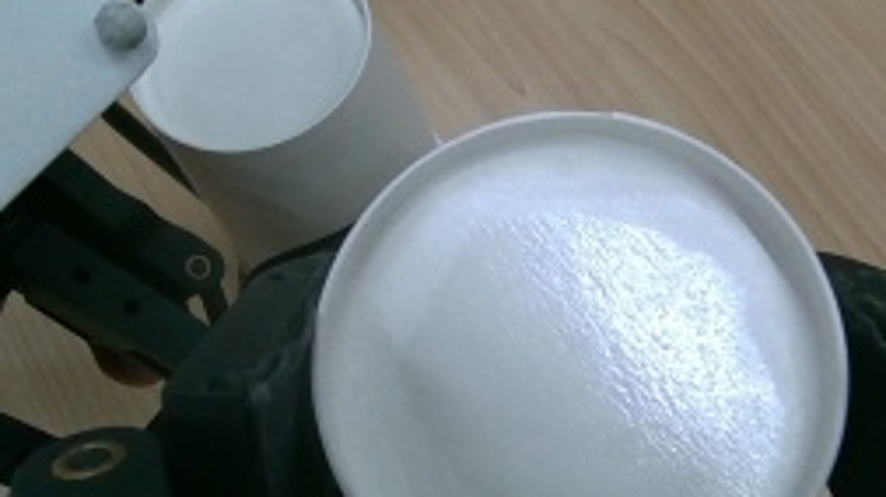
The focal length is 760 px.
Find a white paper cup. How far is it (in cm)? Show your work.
Location: (274, 96)
Opposite edges: (175, 154), (373, 23)
Span in the image = sqrt((373 - 175)^2 + (154 - 23)^2) = 237 px
Actual span: about 5.1 cm
Distance = focal length * actual span / span in the image = 760 * 5.1 / 237 = 16.4 cm
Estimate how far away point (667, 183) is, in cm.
8.4
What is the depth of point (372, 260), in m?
0.08
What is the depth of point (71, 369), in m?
0.29
